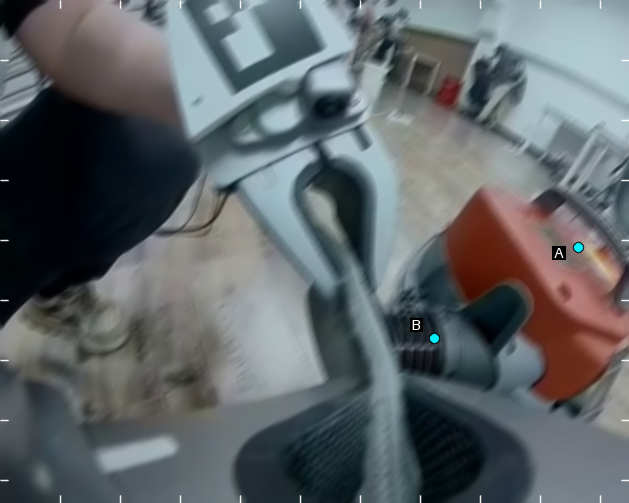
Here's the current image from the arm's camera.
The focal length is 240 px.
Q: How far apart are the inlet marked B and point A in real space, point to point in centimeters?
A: About 21 centimetres.
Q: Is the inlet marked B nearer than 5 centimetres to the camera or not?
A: No.
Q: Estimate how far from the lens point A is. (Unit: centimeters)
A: About 16 centimetres.
